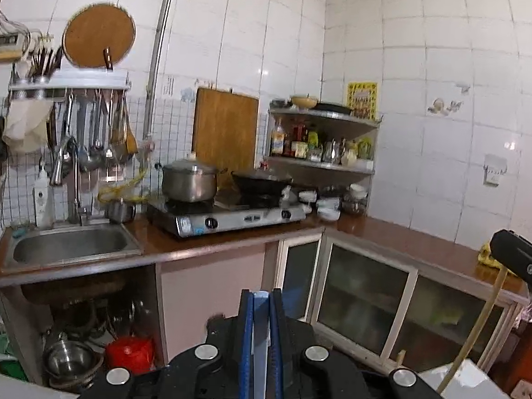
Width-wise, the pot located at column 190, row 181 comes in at 24.3 cm.
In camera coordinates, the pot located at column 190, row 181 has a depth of 113.1 cm.
